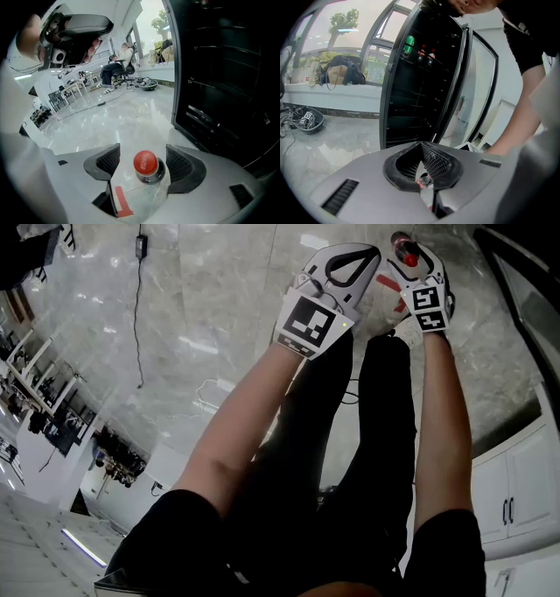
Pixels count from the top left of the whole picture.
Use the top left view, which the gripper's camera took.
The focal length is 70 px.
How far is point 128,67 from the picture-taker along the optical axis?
4.497ft

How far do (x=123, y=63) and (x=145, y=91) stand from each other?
3.219 feet

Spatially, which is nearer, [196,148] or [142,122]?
[196,148]

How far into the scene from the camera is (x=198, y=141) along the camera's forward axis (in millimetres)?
215

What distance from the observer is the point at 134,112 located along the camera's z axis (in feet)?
1.971

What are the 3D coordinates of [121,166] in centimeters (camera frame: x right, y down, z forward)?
(-9.3, 25.5, 24.7)

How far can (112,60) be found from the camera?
6.243 feet

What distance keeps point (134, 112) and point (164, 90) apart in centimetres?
59.8

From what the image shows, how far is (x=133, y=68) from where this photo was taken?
1.455 meters

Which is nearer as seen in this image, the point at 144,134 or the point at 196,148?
the point at 196,148

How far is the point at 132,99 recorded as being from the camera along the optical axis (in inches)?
32.61

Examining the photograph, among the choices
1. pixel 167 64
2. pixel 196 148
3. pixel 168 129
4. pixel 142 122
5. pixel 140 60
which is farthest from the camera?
pixel 140 60

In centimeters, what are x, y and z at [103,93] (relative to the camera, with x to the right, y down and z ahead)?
(-95.4, -44.9, 152.1)

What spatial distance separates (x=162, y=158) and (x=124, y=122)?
36.6 centimetres

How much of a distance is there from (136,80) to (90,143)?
3.724 feet

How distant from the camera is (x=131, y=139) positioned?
0.368m

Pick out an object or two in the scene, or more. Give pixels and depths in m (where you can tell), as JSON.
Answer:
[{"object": "red tape strip", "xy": [121, 202]}, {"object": "soda bottle", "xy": [145, 163]}, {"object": "chair", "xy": [127, 69], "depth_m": 1.378}]

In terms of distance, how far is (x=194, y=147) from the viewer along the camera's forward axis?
0.807 feet
